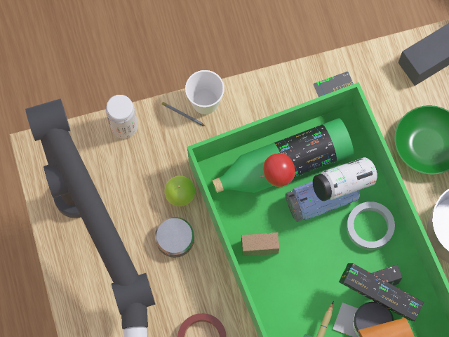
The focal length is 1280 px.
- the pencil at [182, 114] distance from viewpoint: 2.88 meters.
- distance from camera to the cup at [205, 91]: 2.90 meters.
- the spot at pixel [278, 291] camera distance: 2.77 meters.
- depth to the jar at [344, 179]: 2.69 meters.
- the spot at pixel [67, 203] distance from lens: 2.78 meters.
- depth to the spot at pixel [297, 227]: 2.81 meters.
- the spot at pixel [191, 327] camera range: 2.75 meters.
